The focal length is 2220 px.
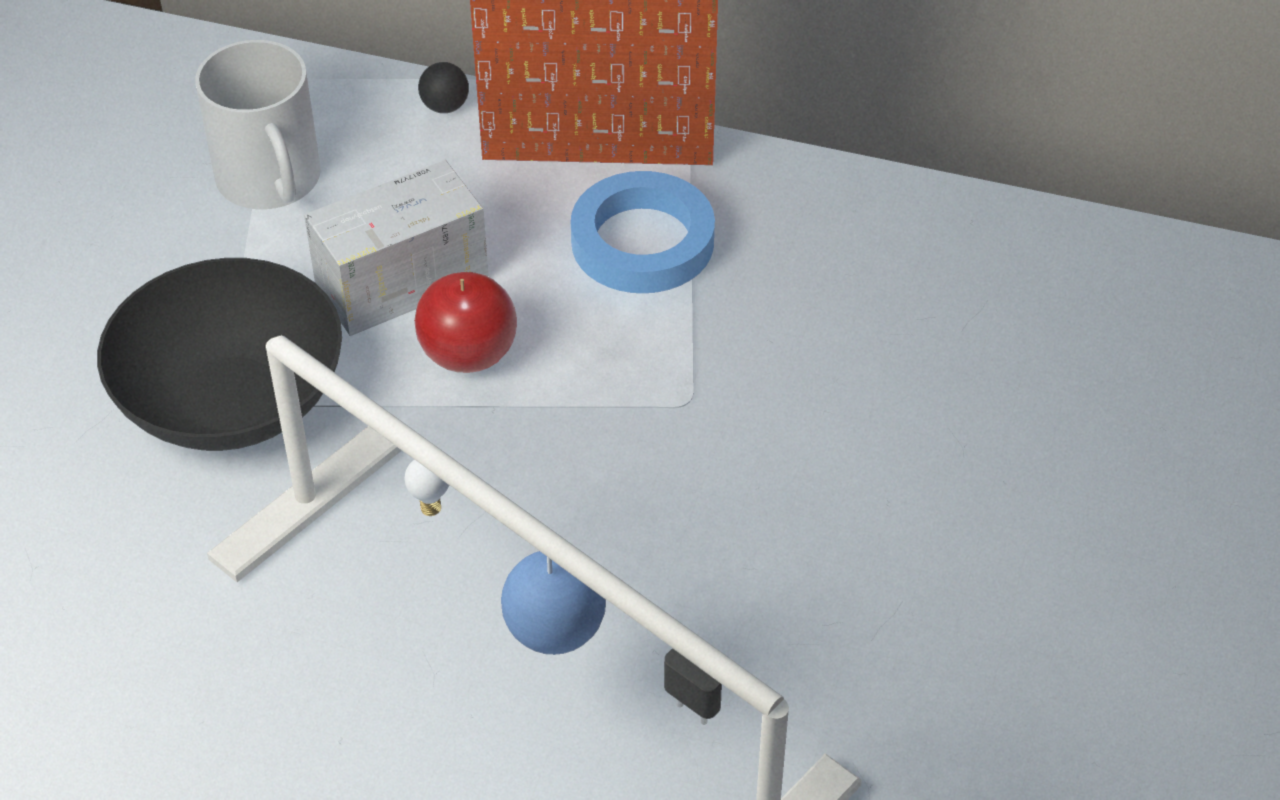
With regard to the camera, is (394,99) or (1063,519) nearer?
(1063,519)

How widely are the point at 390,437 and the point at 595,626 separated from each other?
0.581 feet

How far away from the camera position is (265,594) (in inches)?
60.72

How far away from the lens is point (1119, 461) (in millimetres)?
1619

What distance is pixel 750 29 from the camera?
2.127 m

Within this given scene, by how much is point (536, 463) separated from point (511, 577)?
9.25 inches

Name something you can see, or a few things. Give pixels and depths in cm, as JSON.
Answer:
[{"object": "bulb", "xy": [425, 488], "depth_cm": 141.1}, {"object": "ball", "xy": [443, 87], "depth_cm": 183.6}]

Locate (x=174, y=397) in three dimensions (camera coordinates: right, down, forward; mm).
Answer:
(-347, -2, 1653)

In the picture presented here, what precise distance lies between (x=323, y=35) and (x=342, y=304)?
0.703 m

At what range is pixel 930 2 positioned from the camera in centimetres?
203.9

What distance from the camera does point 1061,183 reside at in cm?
215.1

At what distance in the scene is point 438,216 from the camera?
1.674 metres

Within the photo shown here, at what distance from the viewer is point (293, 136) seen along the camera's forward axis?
1.751 metres

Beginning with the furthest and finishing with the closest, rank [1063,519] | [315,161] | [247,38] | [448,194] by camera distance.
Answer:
[247,38] → [315,161] → [448,194] → [1063,519]

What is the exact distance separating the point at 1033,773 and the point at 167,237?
2.645 ft

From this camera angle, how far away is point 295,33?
231.4cm

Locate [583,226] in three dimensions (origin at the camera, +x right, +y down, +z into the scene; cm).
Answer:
(-4.4, -13.7, 174.4)

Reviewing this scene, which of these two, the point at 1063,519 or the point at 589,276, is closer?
the point at 1063,519
